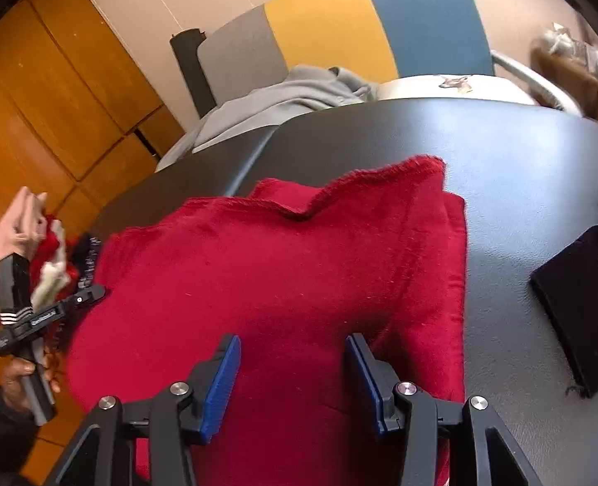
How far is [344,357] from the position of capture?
0.387ft

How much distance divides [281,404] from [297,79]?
0.921 m

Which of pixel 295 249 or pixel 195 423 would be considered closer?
pixel 195 423

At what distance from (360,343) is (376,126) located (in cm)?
31.2

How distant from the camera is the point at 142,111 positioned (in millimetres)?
1141

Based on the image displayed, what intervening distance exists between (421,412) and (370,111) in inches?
16.35

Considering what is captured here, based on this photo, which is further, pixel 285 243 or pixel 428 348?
pixel 285 243

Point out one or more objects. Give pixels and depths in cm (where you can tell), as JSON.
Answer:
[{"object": "dark folded cloth", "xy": [582, 304]}, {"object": "grey garment", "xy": [292, 97], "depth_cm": 69.5}]

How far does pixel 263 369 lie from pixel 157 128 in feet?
5.233

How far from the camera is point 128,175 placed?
1.085 m

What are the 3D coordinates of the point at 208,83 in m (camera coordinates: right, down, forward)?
(-0.419, -0.773, 0.988)

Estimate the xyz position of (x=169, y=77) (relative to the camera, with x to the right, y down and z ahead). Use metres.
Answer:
(-0.757, -1.026, 1.158)

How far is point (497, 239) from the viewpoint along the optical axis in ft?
0.496

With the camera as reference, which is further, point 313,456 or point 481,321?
point 481,321

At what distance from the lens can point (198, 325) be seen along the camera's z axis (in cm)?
15.7

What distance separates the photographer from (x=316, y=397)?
110 mm

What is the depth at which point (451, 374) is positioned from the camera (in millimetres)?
83

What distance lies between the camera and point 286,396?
11.4 cm
